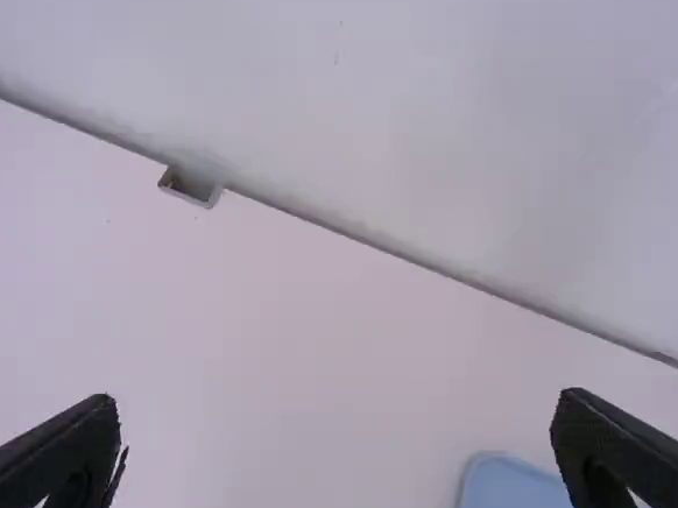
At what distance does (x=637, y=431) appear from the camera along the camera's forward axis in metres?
0.072

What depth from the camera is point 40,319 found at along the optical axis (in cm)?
40.3

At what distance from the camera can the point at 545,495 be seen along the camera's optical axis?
0.423 metres

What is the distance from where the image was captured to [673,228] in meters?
0.382

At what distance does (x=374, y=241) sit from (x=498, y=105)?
0.229 metres

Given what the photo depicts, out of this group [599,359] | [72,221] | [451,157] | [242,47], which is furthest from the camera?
[599,359]

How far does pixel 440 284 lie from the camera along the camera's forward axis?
507 mm

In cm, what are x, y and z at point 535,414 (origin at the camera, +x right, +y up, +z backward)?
(19.8, -16.2, -46.1)

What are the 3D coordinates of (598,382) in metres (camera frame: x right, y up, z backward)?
(0.280, -0.139, -0.492)

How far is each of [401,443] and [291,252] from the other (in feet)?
0.710

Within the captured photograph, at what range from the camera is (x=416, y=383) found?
450 mm

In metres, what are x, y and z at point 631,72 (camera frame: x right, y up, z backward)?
(0.187, 0.116, -0.289)

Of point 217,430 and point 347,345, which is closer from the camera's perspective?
point 217,430

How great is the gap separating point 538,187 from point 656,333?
0.263 meters

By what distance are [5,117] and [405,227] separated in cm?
45.0

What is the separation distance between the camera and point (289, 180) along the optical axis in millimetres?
491

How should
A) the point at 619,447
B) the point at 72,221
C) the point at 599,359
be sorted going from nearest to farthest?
1. the point at 619,447
2. the point at 72,221
3. the point at 599,359

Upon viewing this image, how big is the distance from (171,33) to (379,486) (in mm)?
427

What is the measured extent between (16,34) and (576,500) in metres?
0.565

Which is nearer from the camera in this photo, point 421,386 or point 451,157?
point 451,157

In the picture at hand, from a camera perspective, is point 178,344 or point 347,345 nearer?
point 178,344

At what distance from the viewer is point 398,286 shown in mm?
495

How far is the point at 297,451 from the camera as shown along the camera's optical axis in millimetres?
401
